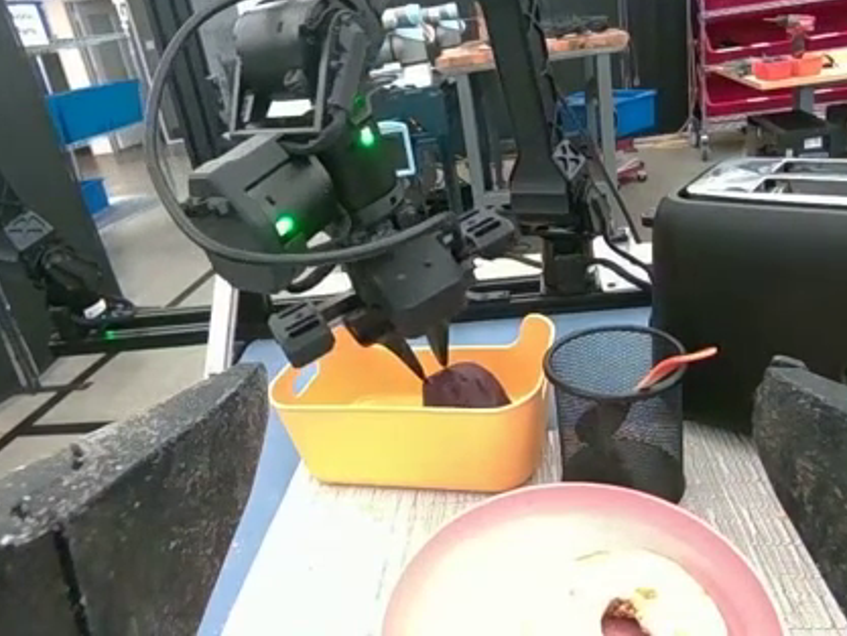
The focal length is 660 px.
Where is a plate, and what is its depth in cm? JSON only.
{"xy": [571, 565], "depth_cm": 37.3}
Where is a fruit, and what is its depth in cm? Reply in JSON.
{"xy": [466, 387], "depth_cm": 47.8}
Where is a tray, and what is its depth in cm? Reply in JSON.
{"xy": [409, 421], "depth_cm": 43.4}
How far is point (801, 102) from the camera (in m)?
2.759
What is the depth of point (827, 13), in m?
3.561
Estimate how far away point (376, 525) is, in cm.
44.0
